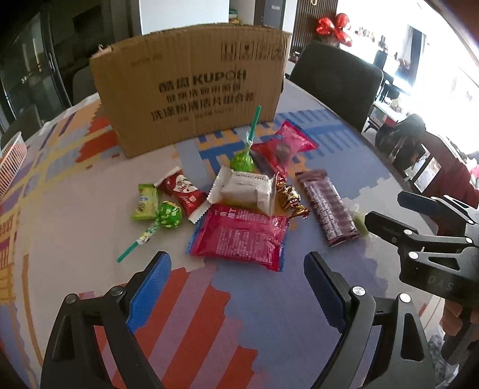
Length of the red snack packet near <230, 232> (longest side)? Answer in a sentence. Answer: The longest side of the red snack packet near <230, 232> is approximately 79 mm.
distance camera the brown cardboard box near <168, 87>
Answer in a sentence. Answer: The estimated depth of the brown cardboard box near <168, 87> from the camera is 161 mm.
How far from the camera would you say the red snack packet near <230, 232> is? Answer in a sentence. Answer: The camera sees the red snack packet near <230, 232> at a depth of 153 mm.
